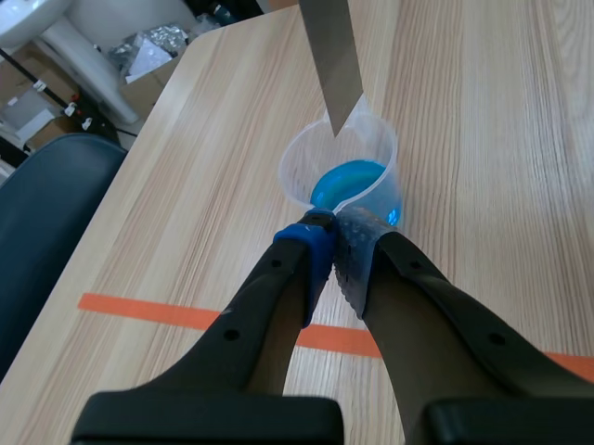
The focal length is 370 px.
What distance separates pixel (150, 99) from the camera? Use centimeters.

~210.2 cm

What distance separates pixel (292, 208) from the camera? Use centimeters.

~38.2 cm

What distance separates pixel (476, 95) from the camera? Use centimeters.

~36.7 cm

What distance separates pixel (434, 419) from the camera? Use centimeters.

~4.3 cm

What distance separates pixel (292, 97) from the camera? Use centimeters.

~48.3 cm

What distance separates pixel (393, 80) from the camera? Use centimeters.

~42.6 cm

